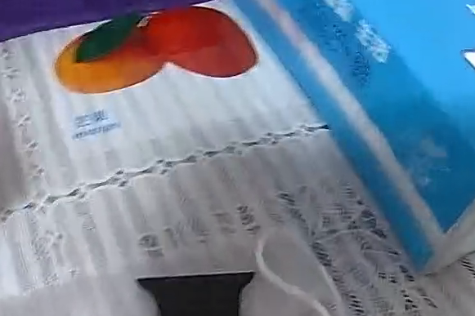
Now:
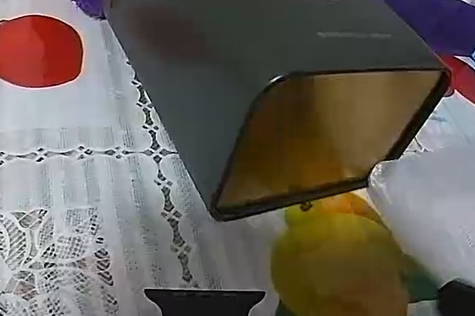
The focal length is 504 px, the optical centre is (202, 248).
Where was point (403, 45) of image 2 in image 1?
out of view
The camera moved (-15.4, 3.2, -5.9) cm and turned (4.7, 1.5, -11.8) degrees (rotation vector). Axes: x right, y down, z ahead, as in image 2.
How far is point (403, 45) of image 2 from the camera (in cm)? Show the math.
In image 1: out of view, so can't triangulate
Estimated depth ≈ 14.0 cm
